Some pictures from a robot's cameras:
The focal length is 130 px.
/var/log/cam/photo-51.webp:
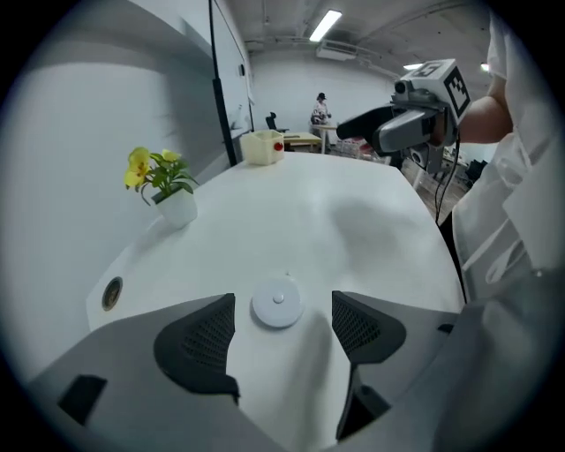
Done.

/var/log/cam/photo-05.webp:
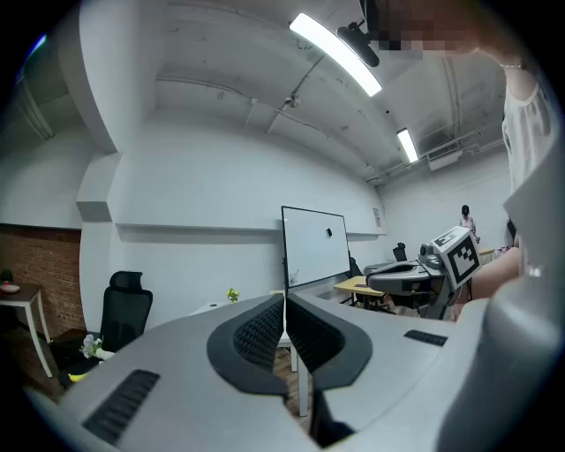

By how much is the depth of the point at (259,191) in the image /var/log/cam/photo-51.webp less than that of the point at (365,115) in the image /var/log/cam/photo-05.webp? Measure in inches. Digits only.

54.0

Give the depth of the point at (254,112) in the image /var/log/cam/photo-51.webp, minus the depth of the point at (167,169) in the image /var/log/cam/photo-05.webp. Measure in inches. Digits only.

83.7

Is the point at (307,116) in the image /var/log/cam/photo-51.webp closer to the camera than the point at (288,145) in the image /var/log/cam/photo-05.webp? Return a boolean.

false

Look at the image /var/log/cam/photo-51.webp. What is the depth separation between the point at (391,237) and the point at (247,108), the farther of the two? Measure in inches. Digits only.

37.3

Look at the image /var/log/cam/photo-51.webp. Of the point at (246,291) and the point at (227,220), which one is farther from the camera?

point at (227,220)

